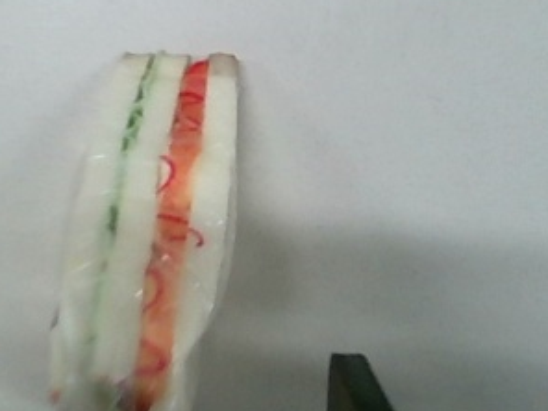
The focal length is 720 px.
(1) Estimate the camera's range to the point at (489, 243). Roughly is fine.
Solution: 0.31 meters
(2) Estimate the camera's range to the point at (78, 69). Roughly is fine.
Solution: 0.28 meters
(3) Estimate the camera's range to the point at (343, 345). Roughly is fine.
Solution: 0.31 meters
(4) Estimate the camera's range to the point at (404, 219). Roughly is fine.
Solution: 0.30 meters
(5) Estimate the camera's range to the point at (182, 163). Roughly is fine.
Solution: 0.24 meters
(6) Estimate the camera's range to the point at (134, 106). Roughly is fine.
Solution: 0.25 meters
